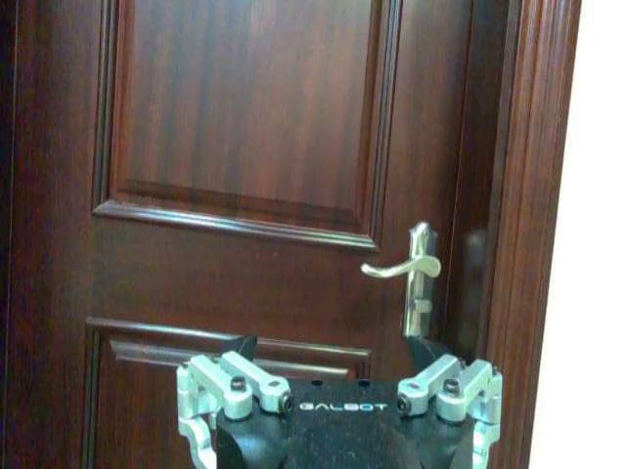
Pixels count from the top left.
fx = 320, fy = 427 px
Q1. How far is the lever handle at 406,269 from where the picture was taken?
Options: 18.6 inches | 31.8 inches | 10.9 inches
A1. 18.6 inches

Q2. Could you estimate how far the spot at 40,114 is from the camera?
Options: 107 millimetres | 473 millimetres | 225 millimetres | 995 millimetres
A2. 473 millimetres

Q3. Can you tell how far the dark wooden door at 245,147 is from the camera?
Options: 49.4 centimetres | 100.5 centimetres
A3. 49.4 centimetres

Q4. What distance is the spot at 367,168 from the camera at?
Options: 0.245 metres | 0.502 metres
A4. 0.502 metres

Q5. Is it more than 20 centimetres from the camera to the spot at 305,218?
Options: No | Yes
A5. Yes

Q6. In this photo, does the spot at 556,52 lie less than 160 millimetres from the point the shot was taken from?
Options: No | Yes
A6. No

